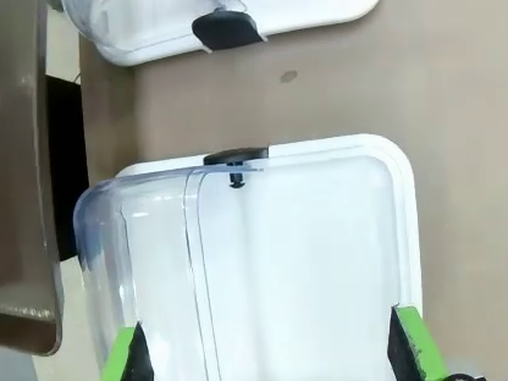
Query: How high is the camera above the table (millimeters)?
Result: 419 millimeters
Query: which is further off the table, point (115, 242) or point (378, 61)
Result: point (115, 242)
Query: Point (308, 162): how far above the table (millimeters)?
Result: 20 millimeters
